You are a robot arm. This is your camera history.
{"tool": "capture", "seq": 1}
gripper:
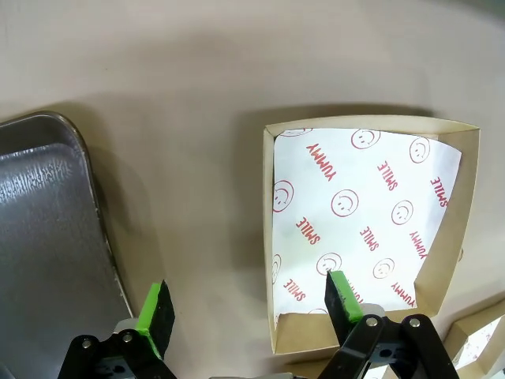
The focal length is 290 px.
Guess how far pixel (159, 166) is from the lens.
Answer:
About 15.5 cm
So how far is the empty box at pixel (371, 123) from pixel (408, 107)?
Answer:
About 3.6 cm
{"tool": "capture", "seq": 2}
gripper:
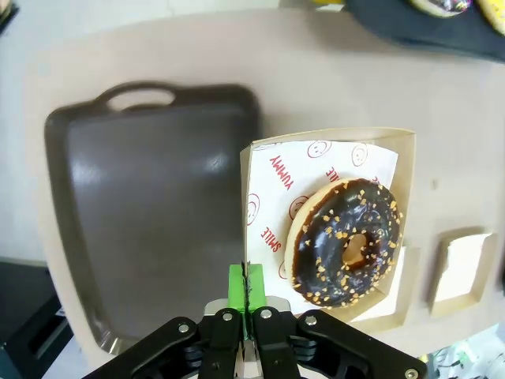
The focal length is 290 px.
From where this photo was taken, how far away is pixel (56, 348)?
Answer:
About 89.3 cm
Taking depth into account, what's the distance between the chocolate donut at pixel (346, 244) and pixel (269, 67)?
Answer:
About 24.9 cm
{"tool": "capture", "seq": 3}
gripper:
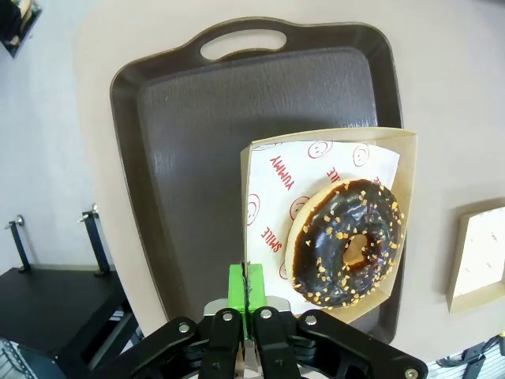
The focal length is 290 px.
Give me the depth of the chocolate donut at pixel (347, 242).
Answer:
About 16.0 cm
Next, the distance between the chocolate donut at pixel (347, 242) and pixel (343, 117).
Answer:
About 16.0 cm
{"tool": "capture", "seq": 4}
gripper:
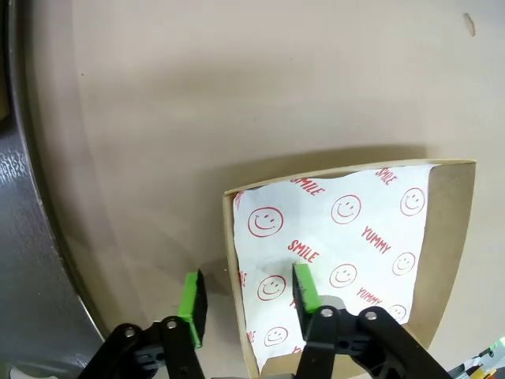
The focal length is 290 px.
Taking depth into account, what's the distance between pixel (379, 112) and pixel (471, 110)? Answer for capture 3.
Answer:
About 13.1 cm
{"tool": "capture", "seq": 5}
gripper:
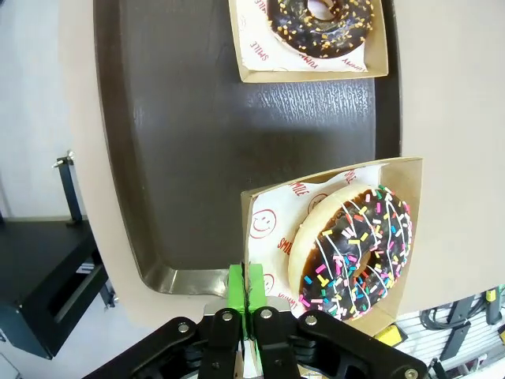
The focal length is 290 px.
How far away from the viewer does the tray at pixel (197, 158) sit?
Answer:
About 28.6 cm
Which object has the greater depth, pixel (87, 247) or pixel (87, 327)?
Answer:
Pixel (87, 327)
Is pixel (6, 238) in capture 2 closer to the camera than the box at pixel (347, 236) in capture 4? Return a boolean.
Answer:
False
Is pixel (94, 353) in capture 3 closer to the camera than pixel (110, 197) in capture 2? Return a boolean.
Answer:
False
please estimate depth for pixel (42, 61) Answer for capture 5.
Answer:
About 99.3 cm
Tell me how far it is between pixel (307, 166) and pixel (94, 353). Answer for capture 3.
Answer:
About 118.4 cm
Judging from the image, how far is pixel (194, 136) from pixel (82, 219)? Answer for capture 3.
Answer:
About 125.1 cm
